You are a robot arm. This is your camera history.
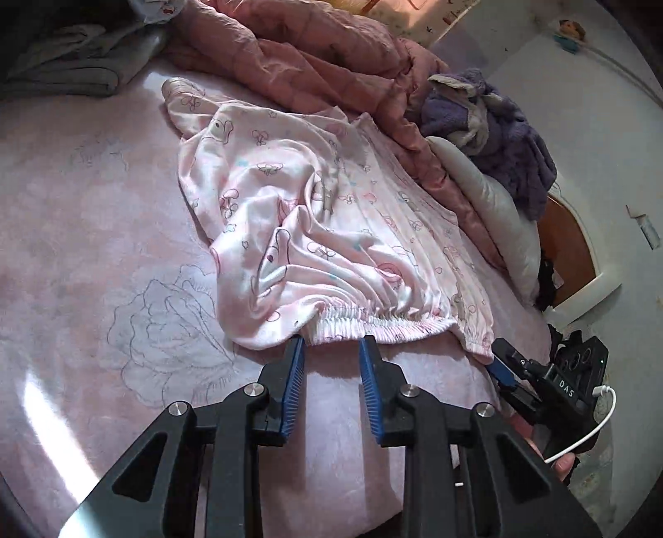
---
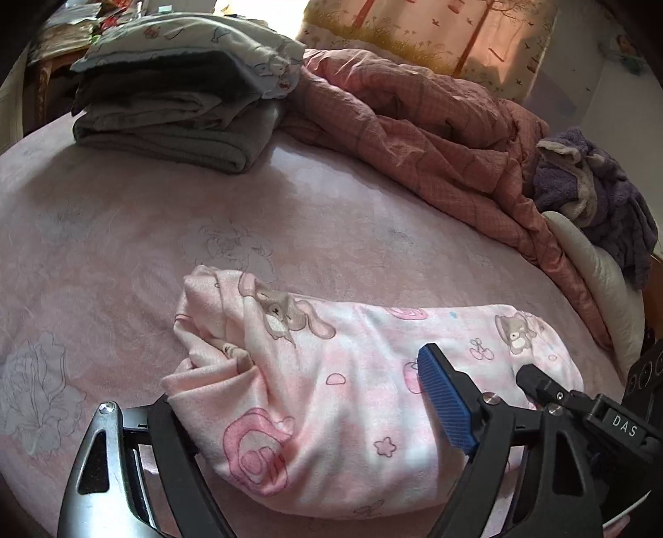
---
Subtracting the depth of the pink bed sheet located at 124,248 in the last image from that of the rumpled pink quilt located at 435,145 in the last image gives 22.7 cm.
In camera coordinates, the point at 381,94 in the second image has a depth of 36.6 cm.
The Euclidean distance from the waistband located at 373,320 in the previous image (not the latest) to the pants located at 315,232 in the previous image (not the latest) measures 6.8 cm.
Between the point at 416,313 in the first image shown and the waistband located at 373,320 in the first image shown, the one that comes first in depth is the waistband located at 373,320 in the first image shown.
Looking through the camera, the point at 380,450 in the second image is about 8.2 cm away.
